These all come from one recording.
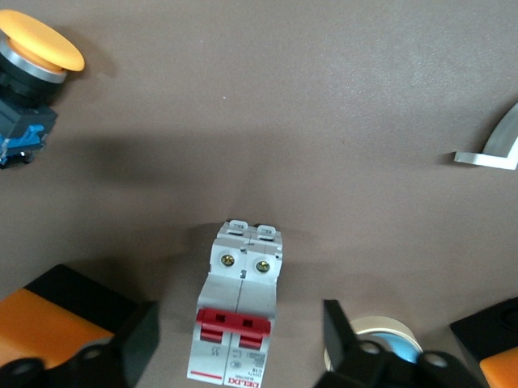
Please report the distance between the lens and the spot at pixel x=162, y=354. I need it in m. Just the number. 0.224
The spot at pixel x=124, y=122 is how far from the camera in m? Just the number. 0.185
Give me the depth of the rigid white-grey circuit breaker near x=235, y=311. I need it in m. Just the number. 0.137
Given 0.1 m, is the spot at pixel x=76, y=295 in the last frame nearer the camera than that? No.
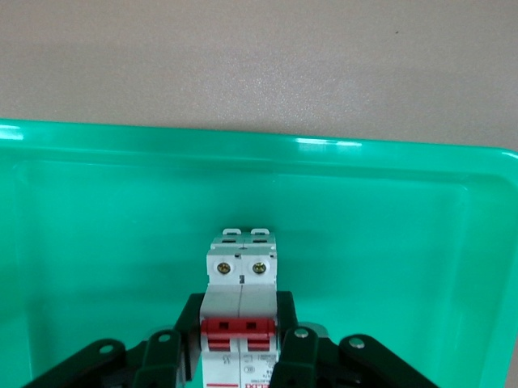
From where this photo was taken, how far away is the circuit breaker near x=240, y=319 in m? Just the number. 0.136
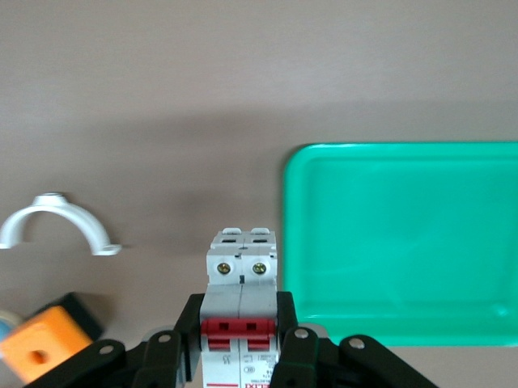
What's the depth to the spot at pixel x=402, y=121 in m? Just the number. 0.352
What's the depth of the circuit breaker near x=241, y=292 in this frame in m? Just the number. 0.151
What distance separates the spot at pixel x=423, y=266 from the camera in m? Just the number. 0.403
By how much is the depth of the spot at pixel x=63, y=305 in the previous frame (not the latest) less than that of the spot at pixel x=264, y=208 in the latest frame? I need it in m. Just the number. 0.178
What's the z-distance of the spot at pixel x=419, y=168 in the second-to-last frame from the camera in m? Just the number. 0.162
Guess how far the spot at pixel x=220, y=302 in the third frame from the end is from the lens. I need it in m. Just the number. 0.140
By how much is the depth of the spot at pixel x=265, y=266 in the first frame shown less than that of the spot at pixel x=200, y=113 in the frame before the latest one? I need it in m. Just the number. 0.026
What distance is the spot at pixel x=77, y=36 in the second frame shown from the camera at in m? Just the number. 0.171
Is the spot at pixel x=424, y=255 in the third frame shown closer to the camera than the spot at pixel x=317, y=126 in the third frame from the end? No.
